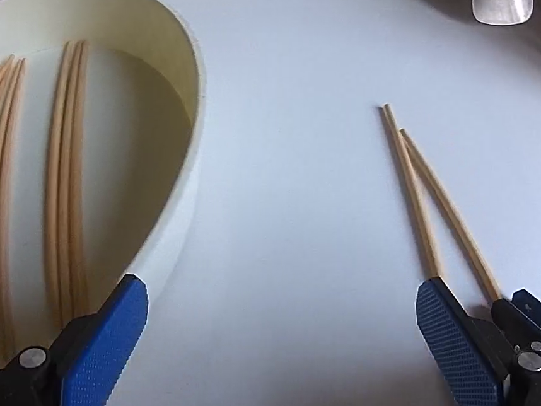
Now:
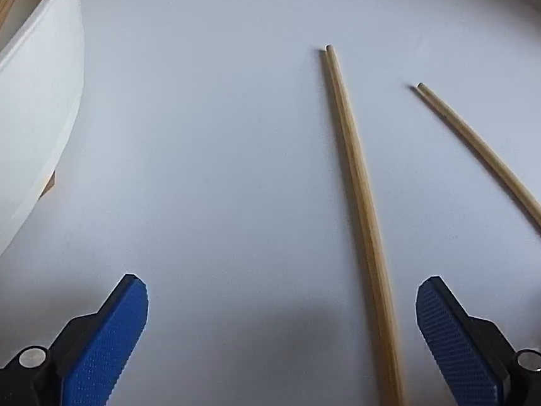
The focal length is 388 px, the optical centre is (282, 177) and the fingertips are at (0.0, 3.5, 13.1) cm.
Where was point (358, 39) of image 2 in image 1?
[392, 88]
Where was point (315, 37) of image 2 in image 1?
[362, 93]
